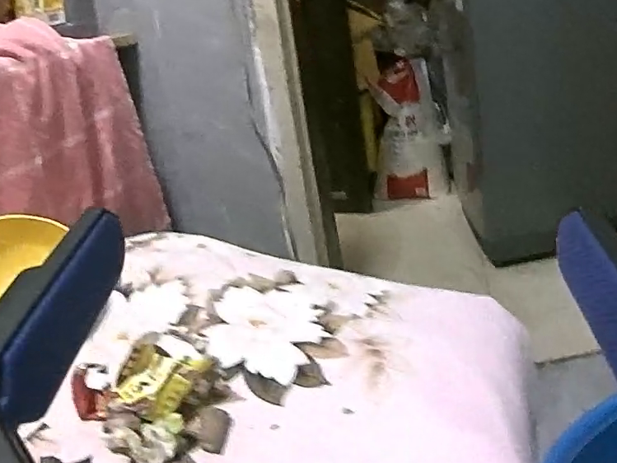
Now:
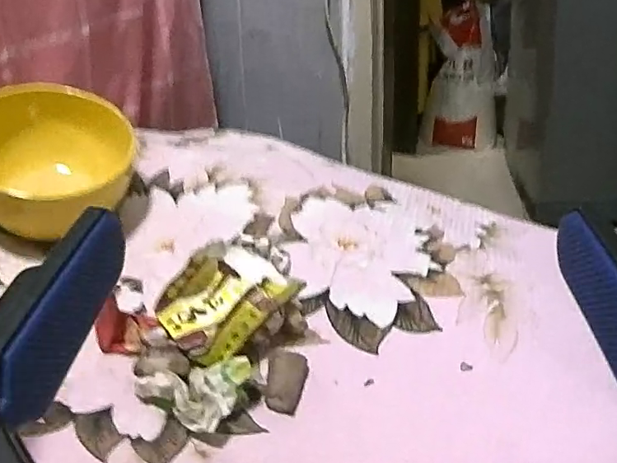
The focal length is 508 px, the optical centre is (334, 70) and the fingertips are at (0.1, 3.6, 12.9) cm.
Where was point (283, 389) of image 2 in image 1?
[211, 435]
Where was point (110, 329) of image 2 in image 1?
[85, 403]
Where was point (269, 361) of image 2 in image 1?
[201, 416]
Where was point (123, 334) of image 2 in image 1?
[95, 406]
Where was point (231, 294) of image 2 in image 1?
[165, 369]
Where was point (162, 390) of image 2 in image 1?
[122, 441]
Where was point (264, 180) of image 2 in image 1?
[193, 277]
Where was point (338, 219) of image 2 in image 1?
[251, 303]
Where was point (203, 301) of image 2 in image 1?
[148, 376]
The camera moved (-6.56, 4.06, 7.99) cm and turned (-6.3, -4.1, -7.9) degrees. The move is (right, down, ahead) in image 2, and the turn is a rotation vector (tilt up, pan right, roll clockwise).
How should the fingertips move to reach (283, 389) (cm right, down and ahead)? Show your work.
Same point in image 1: (211, 435)
Lens distortion: too large to triangulate
Estimated depth ≈ 21.0 cm
Right of the camera ≈ -2.5 cm
Down from the camera ≈ 15.5 cm
Offset = (right, down, depth) - fingertips = (-2.5, 15.5, 21.0) - (0.1, 3.6, 12.9) = (-2.6, 11.9, 8.1) cm
Between the fingers? no
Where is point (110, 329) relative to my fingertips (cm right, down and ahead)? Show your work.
Same point in image 1: (85, 403)
Lens distortion: too large to triangulate
Estimated depth ≈ 22.7 cm
Right of the camera ≈ -12.0 cm
Down from the camera ≈ 13.9 cm
Offset = (right, down, depth) - fingertips = (-12.0, 13.9, 22.7) - (0.1, 3.6, 12.9) = (-12.1, 10.3, 9.8) cm
Between the fingers? no
